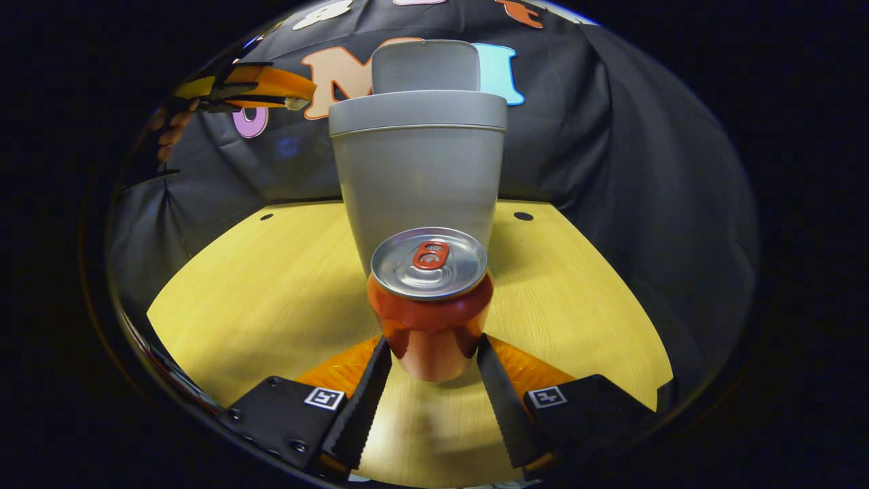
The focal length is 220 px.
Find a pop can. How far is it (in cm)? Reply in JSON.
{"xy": [430, 279], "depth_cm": 9.1}
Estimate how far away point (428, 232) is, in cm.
11.5
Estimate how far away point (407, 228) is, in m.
0.25
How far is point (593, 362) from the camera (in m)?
0.19
